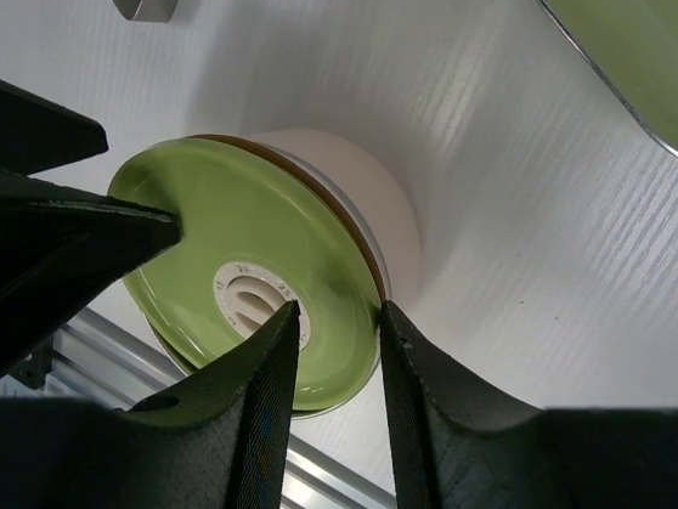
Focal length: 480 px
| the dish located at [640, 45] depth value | 15.7 centimetres. |
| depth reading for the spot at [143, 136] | 25.9 centimetres. |
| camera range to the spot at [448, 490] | 5.7 centimetres. |
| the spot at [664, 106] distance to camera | 14.9 centimetres. |
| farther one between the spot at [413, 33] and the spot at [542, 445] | The spot at [413, 33]. |
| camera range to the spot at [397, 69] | 19.8 centimetres. |
